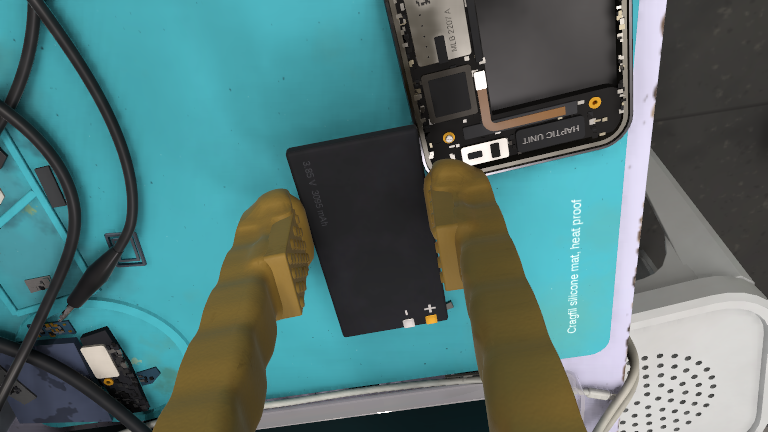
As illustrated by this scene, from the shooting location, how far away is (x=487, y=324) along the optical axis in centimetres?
9.9

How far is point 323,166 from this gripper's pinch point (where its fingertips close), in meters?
0.021

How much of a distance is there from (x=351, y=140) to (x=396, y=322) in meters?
0.072

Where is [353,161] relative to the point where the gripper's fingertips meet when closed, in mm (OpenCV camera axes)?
(-4, -16, -9)

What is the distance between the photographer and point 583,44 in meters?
0.183

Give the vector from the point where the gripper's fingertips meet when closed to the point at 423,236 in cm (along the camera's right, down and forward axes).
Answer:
(1.7, 0.6, 0.8)

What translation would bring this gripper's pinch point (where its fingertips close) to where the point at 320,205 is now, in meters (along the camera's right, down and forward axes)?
(-0.014, -0.003, -0.001)

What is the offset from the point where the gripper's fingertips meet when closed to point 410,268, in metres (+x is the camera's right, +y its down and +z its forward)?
(0.014, 0.017, 0.015)

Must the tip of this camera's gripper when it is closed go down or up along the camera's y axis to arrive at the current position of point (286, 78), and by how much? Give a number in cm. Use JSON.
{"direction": "up", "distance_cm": 4.5}

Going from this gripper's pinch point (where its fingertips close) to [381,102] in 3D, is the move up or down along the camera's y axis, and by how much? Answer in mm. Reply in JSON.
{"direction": "up", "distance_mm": 38}

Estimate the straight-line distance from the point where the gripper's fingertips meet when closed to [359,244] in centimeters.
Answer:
1.2

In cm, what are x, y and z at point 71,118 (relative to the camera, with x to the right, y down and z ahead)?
(-10.4, -3.2, 19.1)

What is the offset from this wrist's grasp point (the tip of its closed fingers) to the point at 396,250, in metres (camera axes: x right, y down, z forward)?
(0.009, 0.011, 0.010)

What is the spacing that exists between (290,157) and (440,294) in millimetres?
71

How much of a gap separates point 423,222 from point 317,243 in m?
0.034

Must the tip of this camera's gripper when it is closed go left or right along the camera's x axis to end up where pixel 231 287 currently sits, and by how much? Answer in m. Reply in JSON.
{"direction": "left", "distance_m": 0.029}

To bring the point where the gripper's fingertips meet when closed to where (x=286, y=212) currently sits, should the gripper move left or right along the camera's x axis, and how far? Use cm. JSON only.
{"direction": "left", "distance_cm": 2.2}

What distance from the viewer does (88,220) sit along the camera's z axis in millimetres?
213

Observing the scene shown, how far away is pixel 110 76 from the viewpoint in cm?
18.4

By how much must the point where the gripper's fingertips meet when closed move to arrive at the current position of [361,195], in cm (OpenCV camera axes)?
(-0.2, -0.6, -0.2)
